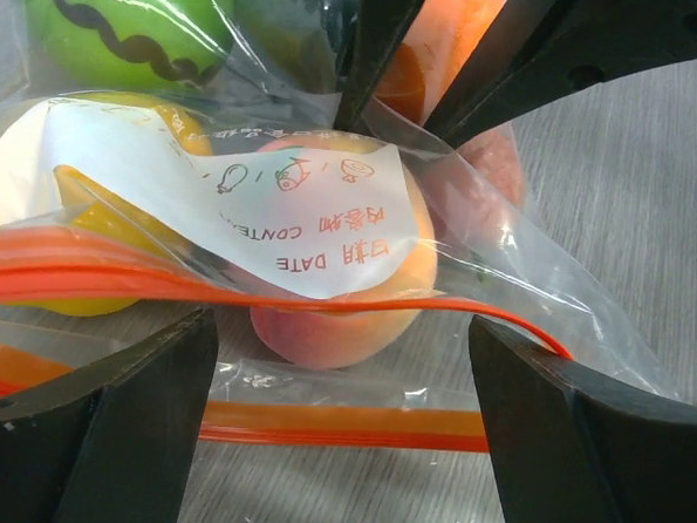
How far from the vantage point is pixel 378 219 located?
124mm

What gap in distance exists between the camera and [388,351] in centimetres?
19.7

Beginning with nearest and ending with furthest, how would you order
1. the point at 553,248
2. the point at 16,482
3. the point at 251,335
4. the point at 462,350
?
the point at 16,482 < the point at 251,335 < the point at 462,350 < the point at 553,248

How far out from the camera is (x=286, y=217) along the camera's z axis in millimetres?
120

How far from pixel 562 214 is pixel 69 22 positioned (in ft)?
0.81

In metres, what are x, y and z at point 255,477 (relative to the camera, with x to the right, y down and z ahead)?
(-0.033, 0.077, 0.162)

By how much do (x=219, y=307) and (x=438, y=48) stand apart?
12.9 cm

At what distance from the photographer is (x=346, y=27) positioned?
0.495 ft

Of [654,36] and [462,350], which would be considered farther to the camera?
[462,350]

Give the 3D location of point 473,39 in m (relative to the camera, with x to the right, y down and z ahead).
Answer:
(0.044, -0.078, 0.162)

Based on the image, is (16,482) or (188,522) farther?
(188,522)

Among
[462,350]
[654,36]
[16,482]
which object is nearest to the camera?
[16,482]

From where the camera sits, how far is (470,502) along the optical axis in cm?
17.7

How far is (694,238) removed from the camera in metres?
0.28

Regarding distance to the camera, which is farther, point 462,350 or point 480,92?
point 462,350

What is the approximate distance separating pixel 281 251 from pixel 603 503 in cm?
8.3

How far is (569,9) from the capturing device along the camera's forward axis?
3.91 inches

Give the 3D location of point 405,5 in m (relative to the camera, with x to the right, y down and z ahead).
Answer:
(0.014, -0.062, 0.112)

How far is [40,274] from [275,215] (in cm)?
5.6

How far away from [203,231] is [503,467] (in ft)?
0.32

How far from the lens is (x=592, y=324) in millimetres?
231

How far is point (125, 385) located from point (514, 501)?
0.300 feet

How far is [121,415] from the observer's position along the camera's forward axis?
0.280 feet
